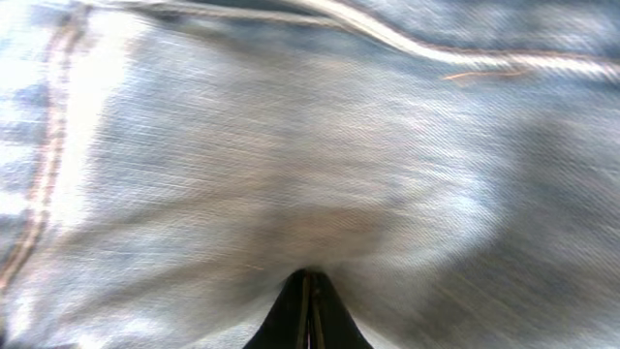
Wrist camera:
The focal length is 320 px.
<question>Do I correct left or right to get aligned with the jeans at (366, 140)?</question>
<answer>right</answer>
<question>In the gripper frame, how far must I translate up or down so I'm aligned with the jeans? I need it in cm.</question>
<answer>up by 4.0</answer>
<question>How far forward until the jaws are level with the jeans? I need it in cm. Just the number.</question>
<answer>1.8</answer>
